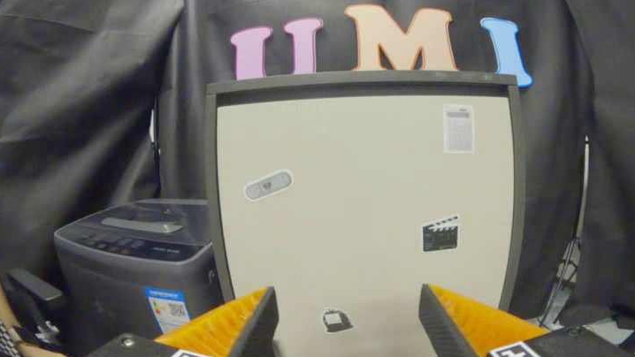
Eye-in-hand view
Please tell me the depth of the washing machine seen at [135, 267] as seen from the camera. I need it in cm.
36.2 cm
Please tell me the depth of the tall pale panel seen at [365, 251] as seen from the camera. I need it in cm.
31.5 cm
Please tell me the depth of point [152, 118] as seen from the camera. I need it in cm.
82.4 cm
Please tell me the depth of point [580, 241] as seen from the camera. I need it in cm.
74.2 cm
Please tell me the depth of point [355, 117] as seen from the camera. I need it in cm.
29.8 cm
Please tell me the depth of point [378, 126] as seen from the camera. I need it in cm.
29.6 cm
